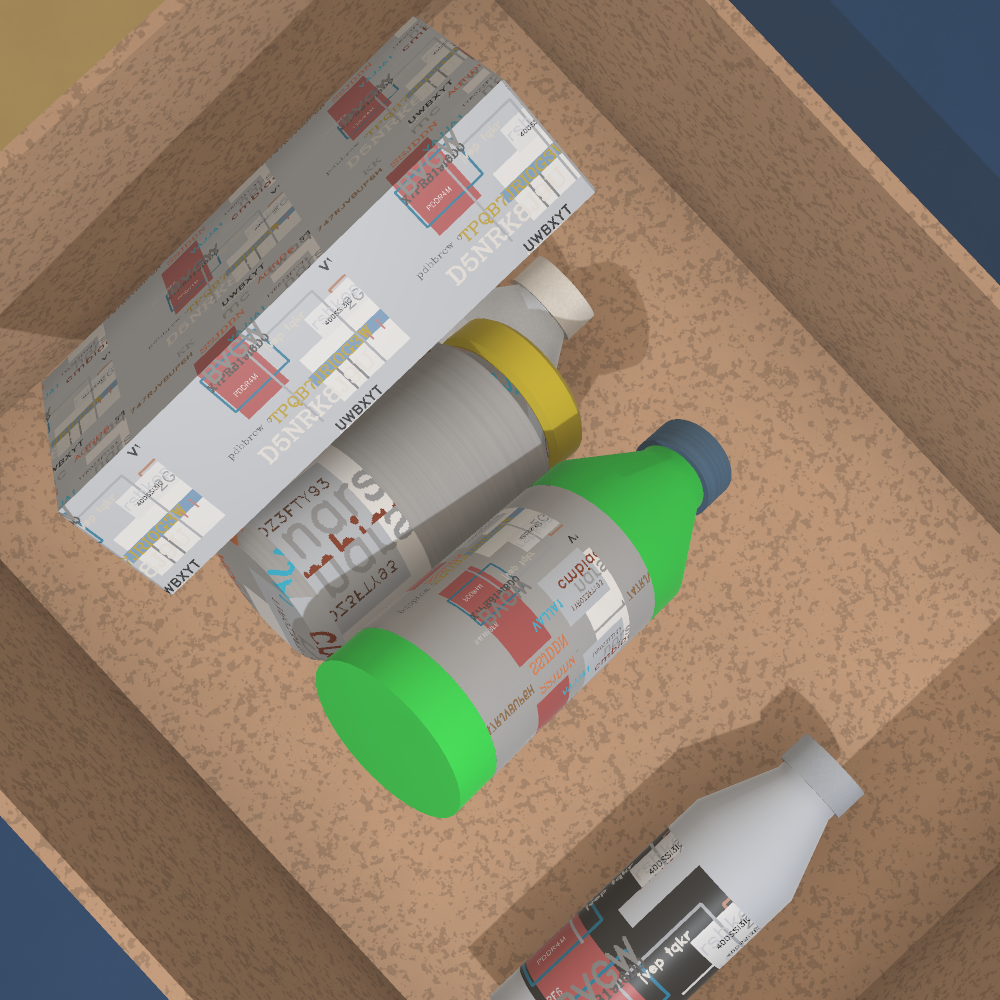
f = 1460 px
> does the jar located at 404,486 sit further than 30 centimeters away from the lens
yes
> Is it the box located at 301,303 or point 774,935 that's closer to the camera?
box located at 301,303
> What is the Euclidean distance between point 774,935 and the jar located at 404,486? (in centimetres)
25.3
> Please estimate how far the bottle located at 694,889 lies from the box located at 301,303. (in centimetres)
25.7
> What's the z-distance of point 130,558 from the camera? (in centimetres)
41.7
